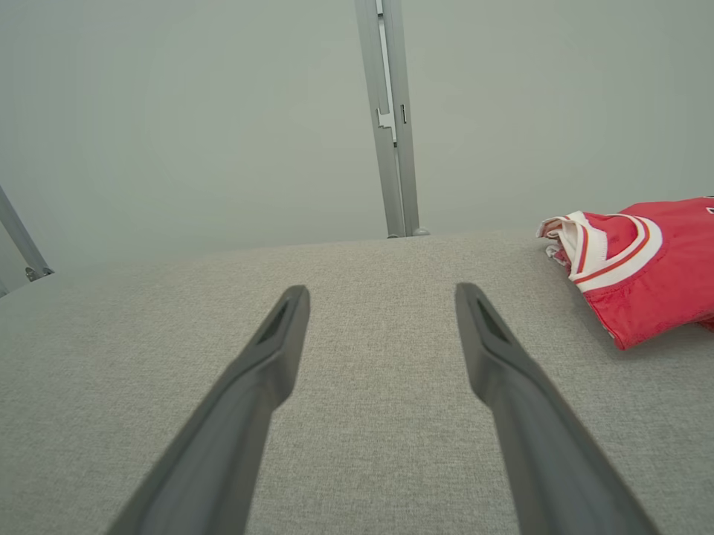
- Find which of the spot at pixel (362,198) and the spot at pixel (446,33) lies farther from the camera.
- the spot at pixel (362,198)
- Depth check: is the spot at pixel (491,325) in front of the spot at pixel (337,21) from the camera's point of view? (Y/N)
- Y
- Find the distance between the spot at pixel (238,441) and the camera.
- 6.5 cm
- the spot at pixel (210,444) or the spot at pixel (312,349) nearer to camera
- the spot at pixel (210,444)
